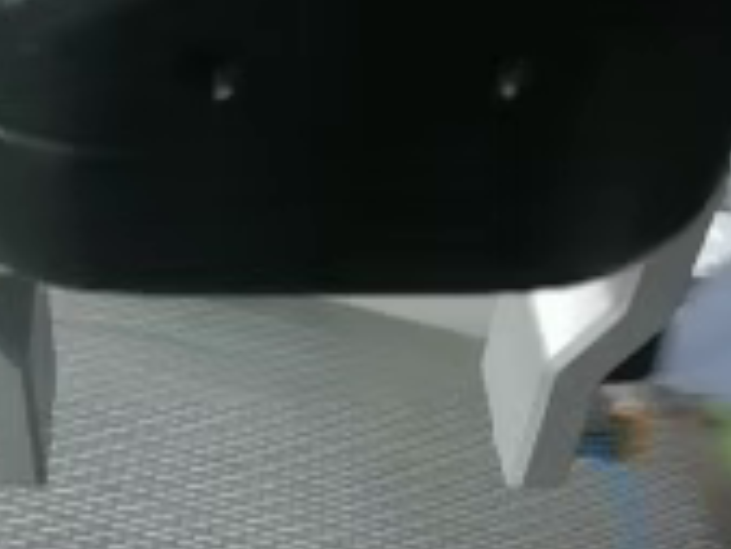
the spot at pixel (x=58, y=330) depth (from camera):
36.7 in.
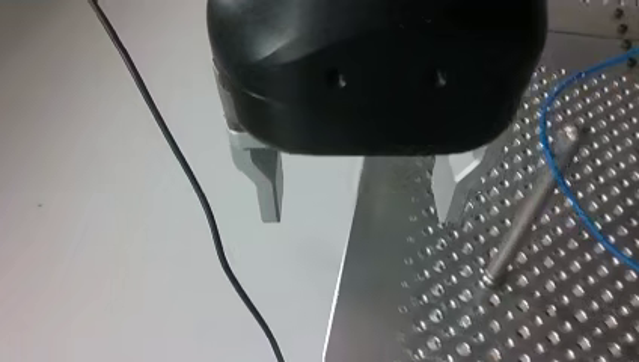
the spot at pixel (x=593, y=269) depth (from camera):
13.8 in.
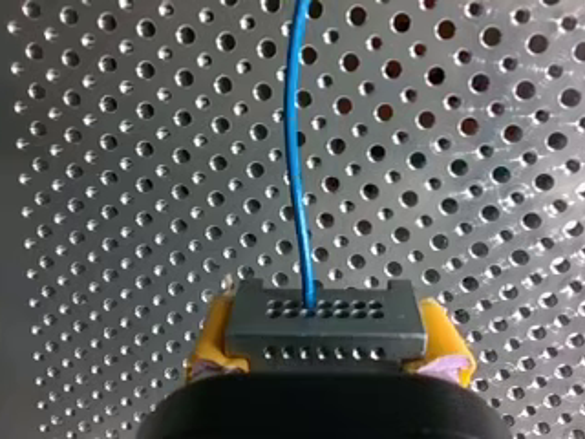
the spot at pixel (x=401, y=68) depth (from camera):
10.2 in.
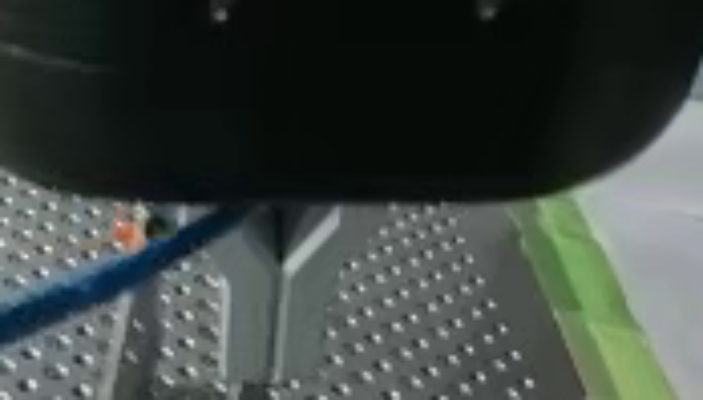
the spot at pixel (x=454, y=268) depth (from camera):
23.1 in.
